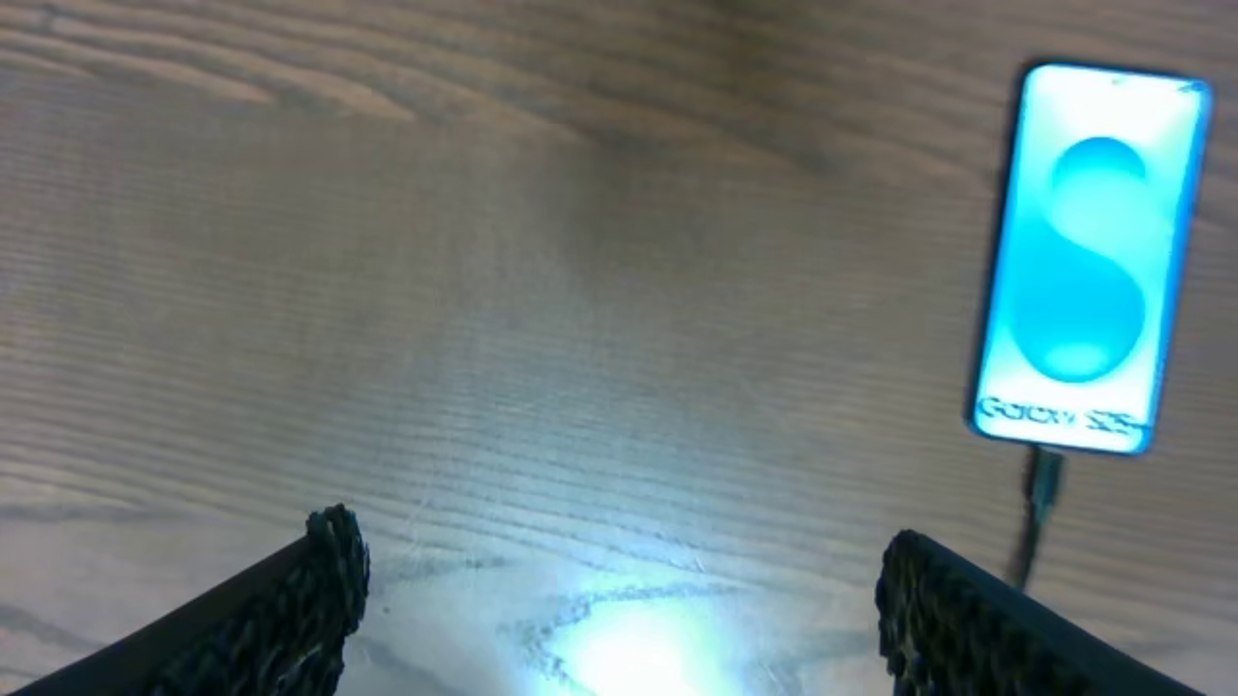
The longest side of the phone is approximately 158 millimeters.
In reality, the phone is 76 millimeters wide.
